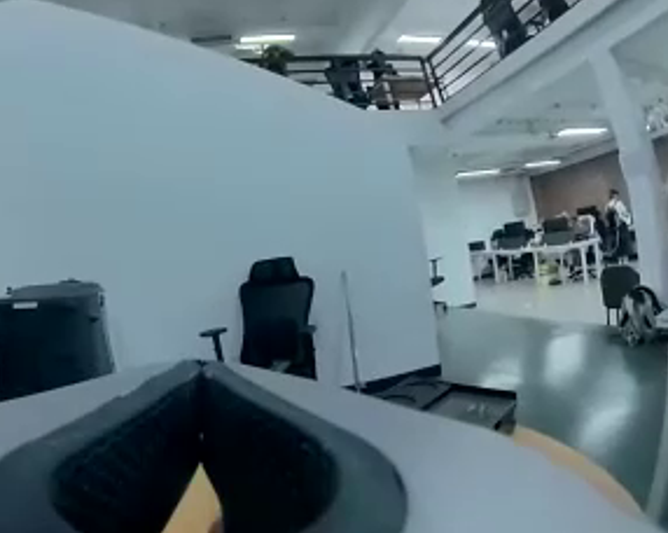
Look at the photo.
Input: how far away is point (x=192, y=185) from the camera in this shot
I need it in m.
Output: Estimated at 2.096m.
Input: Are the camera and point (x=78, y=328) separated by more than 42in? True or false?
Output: true
